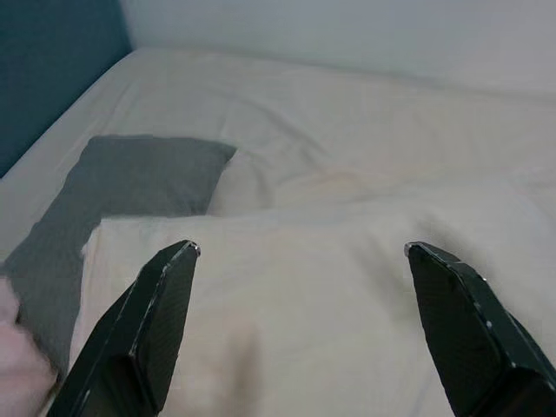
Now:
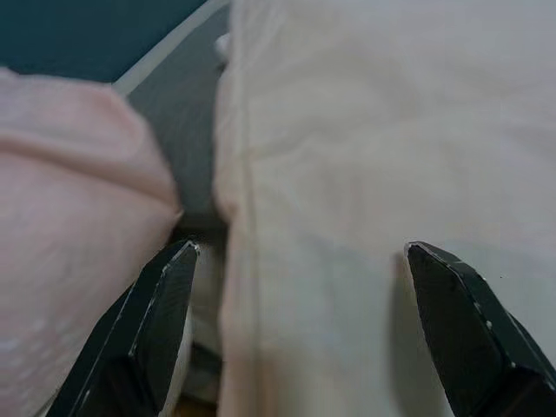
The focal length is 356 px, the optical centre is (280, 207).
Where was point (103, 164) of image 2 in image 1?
out of view
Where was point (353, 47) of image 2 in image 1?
hidden
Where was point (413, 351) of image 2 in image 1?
out of view
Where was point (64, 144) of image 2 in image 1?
out of view
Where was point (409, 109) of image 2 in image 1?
hidden
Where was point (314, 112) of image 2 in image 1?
hidden
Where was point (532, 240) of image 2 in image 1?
out of view
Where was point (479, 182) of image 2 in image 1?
out of view
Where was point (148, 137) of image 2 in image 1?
[15, 338]
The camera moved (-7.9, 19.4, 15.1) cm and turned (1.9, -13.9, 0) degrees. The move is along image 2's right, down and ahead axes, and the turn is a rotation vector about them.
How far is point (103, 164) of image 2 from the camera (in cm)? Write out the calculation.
Match in image 1: out of view, so can't triangulate
Estimated depth ~ 23.8 cm
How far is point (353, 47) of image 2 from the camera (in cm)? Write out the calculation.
Match in image 1: hidden, so can't triangulate
Estimated depth ~ 17.0 cm
